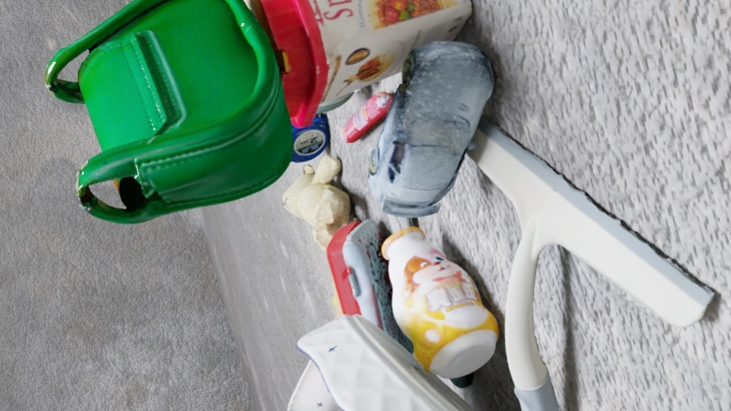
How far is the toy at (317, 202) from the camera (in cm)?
92.9
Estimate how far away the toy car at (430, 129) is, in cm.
54.9
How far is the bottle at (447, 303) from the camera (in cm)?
65.6
